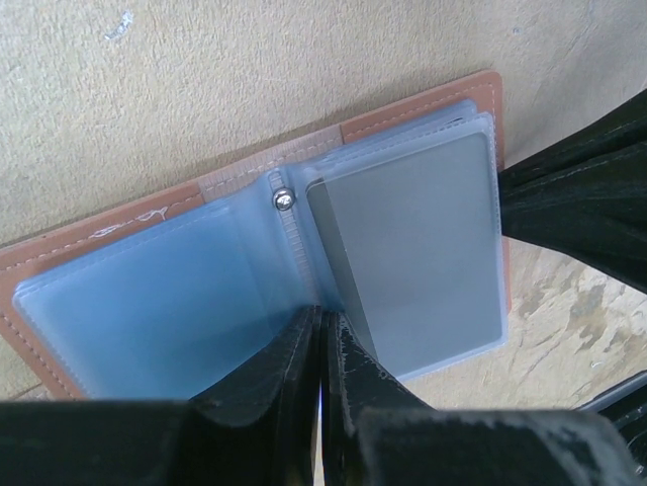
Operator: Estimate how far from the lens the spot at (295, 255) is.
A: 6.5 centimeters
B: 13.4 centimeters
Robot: B
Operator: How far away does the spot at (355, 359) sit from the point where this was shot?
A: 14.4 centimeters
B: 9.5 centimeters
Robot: B
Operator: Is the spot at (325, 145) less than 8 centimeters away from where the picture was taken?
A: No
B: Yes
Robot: A
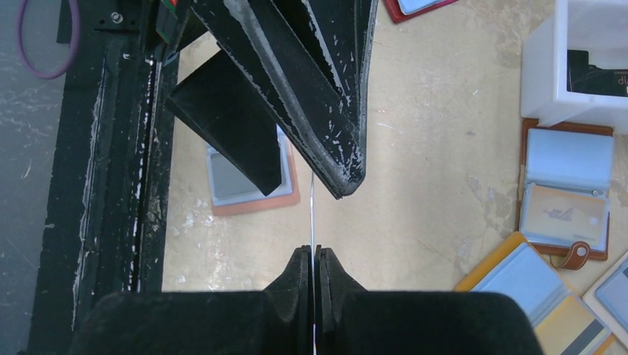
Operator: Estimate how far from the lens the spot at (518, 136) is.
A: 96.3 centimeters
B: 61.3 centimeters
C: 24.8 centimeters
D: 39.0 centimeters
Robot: D
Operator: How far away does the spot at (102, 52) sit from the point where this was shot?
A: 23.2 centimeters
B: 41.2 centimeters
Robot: B
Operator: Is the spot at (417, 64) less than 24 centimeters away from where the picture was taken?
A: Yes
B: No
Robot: B
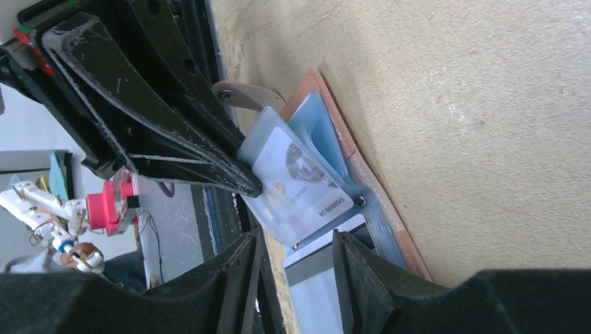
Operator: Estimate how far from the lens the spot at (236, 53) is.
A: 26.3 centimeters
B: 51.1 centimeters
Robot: A
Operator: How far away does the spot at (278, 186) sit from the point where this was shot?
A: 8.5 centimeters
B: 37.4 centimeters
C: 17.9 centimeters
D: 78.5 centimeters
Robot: C
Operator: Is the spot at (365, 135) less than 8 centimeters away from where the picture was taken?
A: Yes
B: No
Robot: B
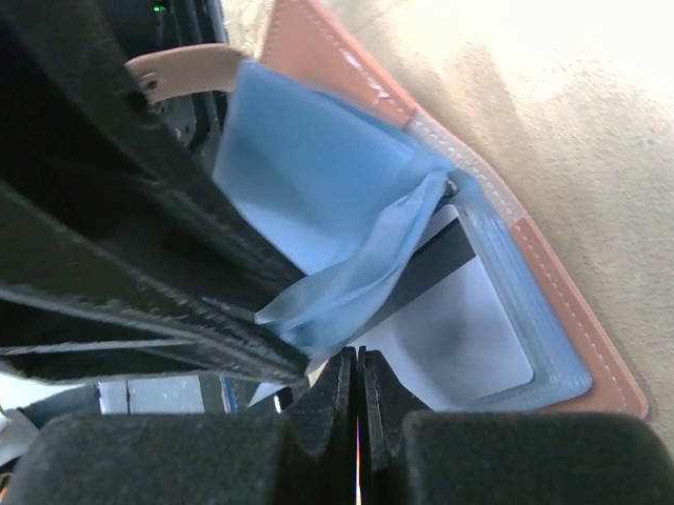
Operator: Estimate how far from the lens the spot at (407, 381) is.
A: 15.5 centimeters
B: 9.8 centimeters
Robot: A
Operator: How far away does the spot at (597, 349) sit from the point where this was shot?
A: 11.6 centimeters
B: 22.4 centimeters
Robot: A
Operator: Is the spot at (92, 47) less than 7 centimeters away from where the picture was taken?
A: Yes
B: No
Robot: B
